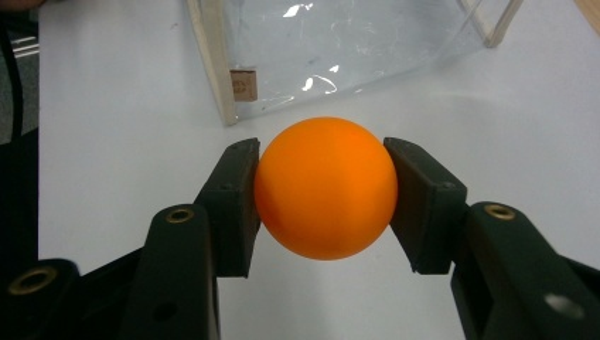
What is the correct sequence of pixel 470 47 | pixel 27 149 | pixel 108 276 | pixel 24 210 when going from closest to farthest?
pixel 108 276 < pixel 470 47 < pixel 24 210 < pixel 27 149

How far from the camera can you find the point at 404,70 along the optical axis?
0.267 meters

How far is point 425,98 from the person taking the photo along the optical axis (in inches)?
10.21

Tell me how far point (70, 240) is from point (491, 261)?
279 millimetres

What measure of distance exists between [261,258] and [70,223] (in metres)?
0.154

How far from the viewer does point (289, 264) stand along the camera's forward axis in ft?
0.733

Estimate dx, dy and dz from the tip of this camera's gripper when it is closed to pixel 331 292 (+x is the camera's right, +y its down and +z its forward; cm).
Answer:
(1.4, 8.0, 10.4)

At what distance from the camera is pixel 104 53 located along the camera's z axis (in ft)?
0.943

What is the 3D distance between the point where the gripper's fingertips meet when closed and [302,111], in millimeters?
158

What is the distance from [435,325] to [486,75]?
206 millimetres

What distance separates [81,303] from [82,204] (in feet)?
0.738

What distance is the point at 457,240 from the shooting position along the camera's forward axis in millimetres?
78

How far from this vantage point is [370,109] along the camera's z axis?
0.258 metres

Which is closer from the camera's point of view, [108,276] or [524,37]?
[108,276]

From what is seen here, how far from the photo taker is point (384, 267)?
0.723 feet

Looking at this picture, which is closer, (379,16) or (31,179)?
(379,16)

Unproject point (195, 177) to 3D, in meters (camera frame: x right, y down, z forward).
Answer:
(-0.083, 0.006, 0.246)

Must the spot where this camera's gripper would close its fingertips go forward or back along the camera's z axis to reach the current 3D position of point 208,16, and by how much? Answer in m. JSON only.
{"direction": "forward", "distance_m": 0.055}

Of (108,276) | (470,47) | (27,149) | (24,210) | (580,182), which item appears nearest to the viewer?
(108,276)

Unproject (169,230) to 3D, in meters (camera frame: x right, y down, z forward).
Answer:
(-0.029, 0.013, 0.067)

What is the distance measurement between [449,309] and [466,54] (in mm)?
211

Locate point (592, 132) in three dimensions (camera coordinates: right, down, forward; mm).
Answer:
(234, -30, 244)

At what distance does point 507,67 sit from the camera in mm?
265

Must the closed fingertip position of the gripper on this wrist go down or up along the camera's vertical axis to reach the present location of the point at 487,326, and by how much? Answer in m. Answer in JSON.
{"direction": "down", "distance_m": 0.024}

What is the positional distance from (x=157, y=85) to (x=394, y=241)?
0.239 m

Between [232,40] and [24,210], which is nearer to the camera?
[232,40]

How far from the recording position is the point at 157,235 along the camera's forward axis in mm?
66
